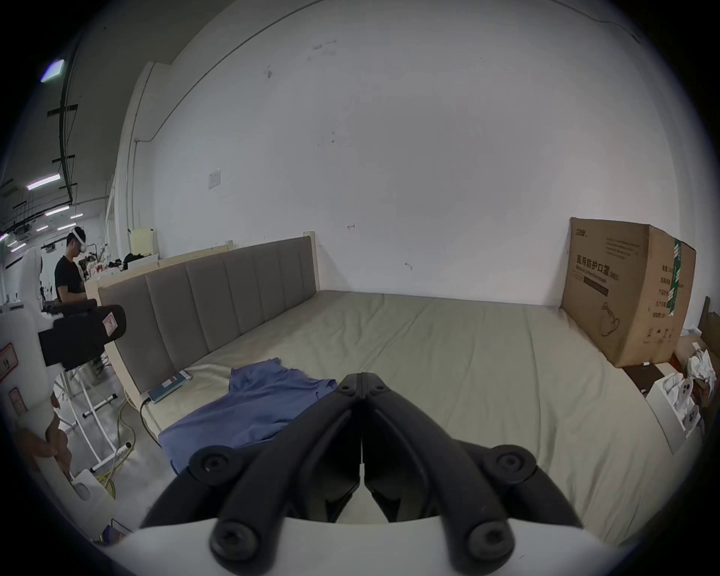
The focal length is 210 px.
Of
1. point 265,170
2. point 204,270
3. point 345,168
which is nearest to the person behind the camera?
point 204,270

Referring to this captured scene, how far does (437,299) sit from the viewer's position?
1.07 metres

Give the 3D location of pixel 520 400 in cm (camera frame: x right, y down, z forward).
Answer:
(39.6, 27.6, 38.0)

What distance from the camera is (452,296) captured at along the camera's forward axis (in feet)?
3.58

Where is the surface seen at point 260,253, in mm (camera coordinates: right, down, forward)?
(-449, -159, 889)

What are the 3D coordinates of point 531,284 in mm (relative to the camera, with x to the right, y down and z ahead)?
(918, -21, 896)

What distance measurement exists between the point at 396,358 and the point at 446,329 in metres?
0.28

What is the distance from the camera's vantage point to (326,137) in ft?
3.52

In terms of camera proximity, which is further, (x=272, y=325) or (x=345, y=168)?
(x=345, y=168)

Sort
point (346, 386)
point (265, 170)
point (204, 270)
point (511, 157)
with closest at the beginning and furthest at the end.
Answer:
point (346, 386) < point (204, 270) < point (511, 157) < point (265, 170)

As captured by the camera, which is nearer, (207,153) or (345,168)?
(345,168)

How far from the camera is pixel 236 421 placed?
1.215 feet

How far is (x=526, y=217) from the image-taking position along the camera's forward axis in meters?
0.82

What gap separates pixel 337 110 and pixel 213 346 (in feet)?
4.60

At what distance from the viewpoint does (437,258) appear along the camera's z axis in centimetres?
106.8

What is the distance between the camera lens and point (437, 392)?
0.47 metres

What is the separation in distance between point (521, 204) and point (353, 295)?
3.421ft

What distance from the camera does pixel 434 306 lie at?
98.0 cm

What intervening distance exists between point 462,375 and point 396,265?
2.480 feet

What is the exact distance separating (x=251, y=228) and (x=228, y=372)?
1.28 m

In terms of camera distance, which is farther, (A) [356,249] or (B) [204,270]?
(A) [356,249]

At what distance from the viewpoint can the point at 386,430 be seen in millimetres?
69

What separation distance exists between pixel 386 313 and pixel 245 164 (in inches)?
60.83
